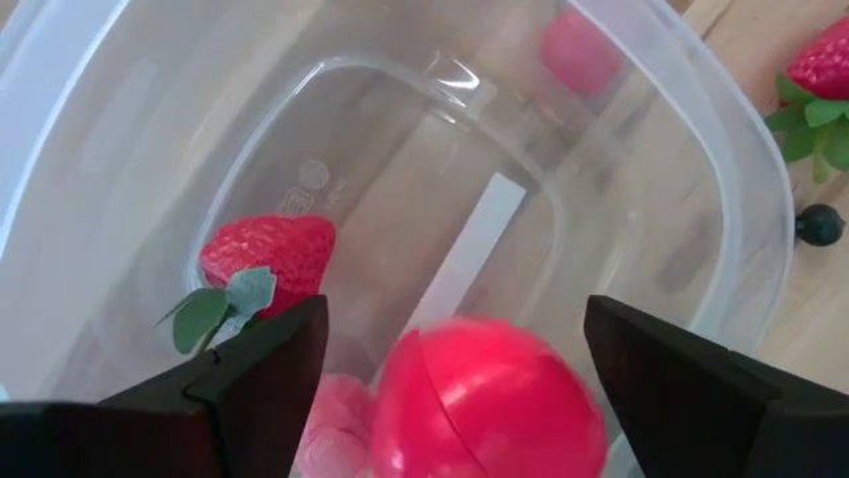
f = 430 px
- Please report the distance between the fingertips and the strawberry at x=272, y=259. Give it in millimeters. A rough figure will do. Just the number.
= 50
- Please report the distance between the fingertips and the red ball at x=484, y=397. Give it in millimeters. A rough figure will do. Just the number.
= 24
- Please report the distance between the fingertips and the tupperware at x=663, y=158. Give it in millimeters. A rough figure will do. Just the number.
= 97
